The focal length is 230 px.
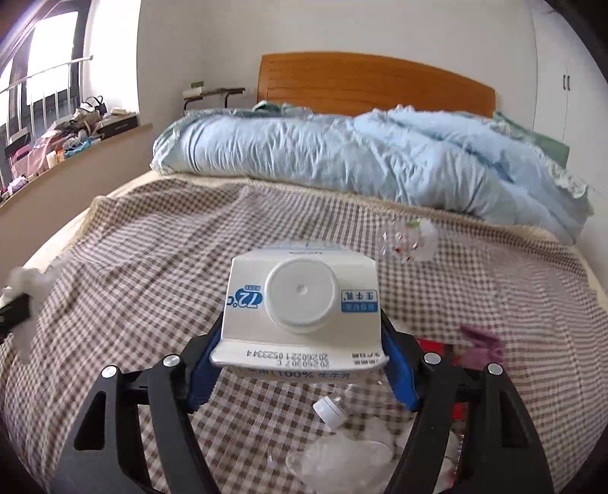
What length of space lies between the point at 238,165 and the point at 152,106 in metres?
1.285

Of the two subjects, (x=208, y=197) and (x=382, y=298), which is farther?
(x=208, y=197)

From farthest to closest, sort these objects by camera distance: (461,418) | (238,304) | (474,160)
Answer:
(474,160) > (461,418) > (238,304)

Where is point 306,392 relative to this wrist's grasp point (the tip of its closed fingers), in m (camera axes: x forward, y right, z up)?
(0.070, 0.002, -0.100)

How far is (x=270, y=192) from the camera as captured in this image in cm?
54.9

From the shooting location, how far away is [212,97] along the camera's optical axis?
51.88 inches

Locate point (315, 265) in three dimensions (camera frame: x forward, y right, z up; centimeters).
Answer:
(8.8, 0.5, -0.5)

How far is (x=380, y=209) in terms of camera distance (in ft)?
1.563

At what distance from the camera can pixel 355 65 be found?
118.4 centimetres

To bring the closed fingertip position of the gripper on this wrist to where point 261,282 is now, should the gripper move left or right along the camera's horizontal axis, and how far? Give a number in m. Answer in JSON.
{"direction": "left", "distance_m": 0.019}

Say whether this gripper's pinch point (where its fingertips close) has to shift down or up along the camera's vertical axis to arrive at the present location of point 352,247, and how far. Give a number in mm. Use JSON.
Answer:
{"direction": "up", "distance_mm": 45}

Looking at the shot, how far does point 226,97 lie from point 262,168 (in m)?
1.107

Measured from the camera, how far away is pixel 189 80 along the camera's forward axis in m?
1.299

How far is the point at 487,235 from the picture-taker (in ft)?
1.275

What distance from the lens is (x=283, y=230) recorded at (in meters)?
0.420

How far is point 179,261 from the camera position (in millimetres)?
321

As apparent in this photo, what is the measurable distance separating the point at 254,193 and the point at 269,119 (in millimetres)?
276

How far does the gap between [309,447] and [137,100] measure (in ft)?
5.988

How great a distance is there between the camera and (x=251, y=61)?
1325 millimetres

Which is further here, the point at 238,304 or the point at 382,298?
the point at 382,298

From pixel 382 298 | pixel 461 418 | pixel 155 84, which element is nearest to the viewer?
pixel 461 418

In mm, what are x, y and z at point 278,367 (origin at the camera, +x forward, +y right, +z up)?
(77, -9, -42)

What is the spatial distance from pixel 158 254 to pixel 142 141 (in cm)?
144.1

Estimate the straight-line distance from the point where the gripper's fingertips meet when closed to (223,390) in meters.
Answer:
0.138

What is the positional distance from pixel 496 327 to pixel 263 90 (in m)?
1.854

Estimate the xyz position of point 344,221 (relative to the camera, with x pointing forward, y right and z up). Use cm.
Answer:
(46.2, 8.5, 6.1)

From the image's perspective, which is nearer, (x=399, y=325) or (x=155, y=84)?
(x=399, y=325)
